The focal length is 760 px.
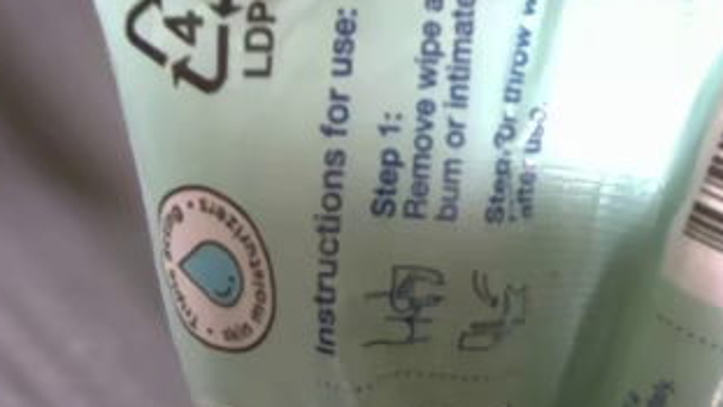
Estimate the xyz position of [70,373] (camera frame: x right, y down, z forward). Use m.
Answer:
(-0.072, 0.043, 0.198)

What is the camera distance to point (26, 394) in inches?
7.91

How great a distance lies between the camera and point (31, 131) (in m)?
0.18

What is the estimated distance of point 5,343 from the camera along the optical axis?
19.6cm

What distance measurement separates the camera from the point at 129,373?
7.75 inches

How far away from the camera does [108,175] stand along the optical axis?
0.18 m

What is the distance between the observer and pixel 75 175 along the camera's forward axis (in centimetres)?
18.1

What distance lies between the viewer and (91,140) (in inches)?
6.99

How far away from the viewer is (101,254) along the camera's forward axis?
18.7cm

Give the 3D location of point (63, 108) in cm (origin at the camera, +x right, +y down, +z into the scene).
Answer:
(-6.4, -2.1, 17.5)

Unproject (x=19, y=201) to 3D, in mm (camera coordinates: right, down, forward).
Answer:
(-77, 0, 184)

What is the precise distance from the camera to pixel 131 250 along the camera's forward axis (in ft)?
0.61
